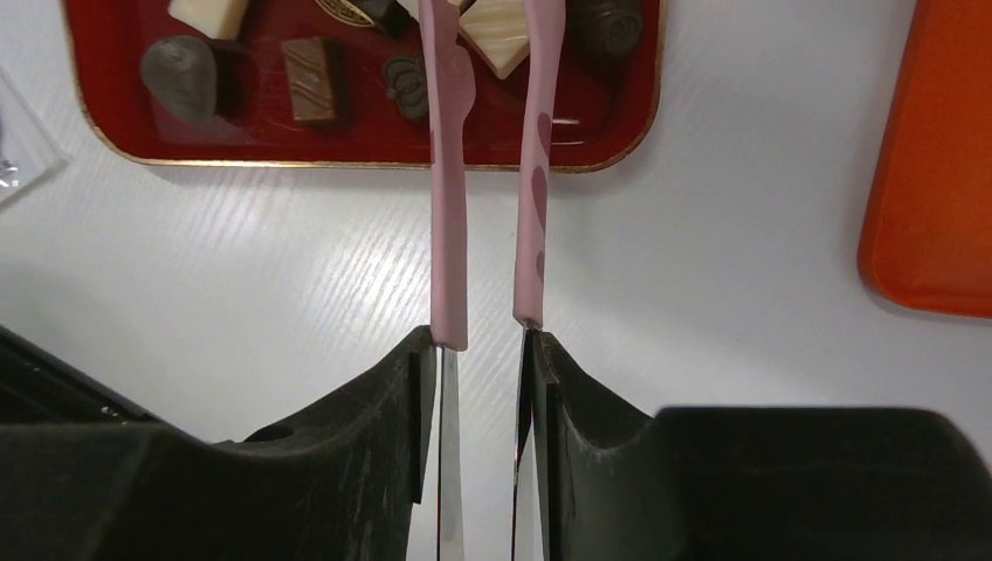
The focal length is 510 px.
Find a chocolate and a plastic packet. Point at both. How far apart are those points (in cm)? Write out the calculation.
Chocolate: at (315, 55), depth ≈ 20.1 cm
Plastic packet: at (32, 160), depth ≈ 23.8 cm
Offset in the image plane ≈ 15.2 cm
Depth offset = 23.8 - 20.1 = 3.7 cm
Distance = √(offset in the image plane² + depth offset²) = √(15.2² + 3.7²) = 15.6 cm
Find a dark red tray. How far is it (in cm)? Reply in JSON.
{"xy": [607, 92], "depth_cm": 20.9}
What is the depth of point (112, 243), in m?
0.248
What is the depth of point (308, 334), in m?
0.251
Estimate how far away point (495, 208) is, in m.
0.228
